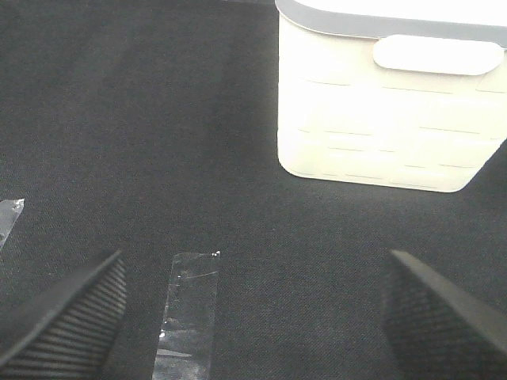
Align with the bin at (380, 119): left or right?
Right.
The bin at (380, 119) is how far from the camera?
34.6 cm.
